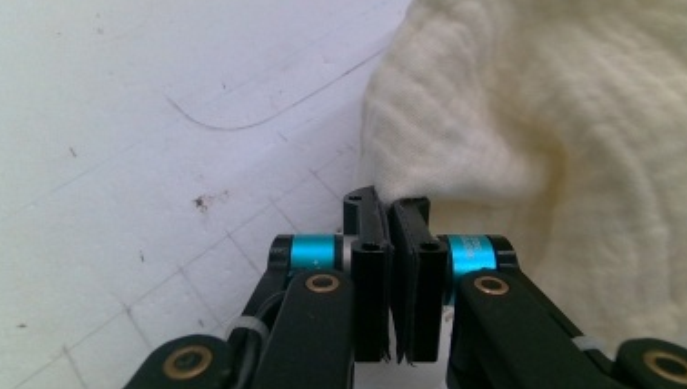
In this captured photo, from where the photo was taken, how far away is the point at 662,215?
0.336ft

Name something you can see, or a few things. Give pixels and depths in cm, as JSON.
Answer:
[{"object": "cloth", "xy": [577, 139], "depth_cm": 11.7}]

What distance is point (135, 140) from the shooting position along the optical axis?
0.158 metres

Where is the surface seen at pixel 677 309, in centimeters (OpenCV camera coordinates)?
(9.1, 3.2, 10.6)

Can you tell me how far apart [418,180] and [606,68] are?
75 mm

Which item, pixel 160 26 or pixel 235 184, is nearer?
pixel 235 184

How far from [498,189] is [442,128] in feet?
0.085

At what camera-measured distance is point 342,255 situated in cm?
8.4

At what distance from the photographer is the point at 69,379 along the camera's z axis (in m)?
0.114

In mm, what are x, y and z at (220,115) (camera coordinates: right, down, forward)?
(-52, -33, 166)

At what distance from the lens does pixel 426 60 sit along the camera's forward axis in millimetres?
117

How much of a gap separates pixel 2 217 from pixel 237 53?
0.113 m

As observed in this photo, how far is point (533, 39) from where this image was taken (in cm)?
13.4

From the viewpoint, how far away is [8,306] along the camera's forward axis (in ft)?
0.404

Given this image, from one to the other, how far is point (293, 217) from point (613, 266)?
9.9cm

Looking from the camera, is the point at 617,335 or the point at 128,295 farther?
the point at 128,295

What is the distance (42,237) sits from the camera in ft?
0.444

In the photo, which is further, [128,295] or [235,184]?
[235,184]
